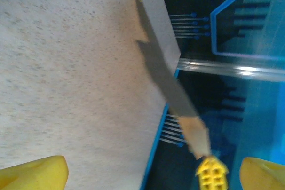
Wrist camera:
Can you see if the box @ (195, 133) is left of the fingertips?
no
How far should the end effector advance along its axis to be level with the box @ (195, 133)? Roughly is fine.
Counting only the direction the gripper points, the box @ (195, 133) is ahead of the jaw tips by 0.14m.
